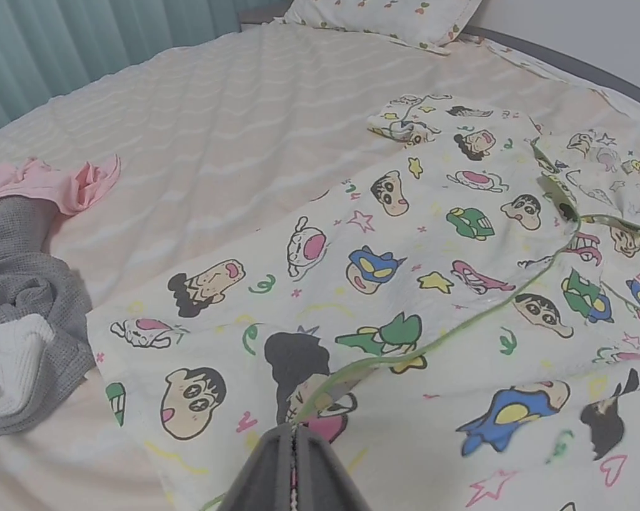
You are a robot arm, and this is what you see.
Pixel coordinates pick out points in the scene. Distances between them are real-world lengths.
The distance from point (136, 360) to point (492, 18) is 44.3 inches.
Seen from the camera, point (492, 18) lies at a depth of 29.7 inches.
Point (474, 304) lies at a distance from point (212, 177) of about 11.5 inches.
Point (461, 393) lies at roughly 6.4 inches from the camera.
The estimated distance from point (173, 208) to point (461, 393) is 11.9 inches.
